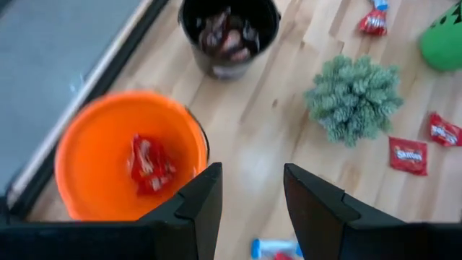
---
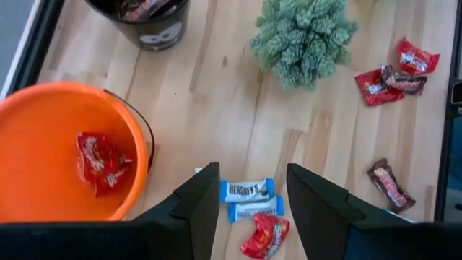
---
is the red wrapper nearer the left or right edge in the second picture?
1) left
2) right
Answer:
2
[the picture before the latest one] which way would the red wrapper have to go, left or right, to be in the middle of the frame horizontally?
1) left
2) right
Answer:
2
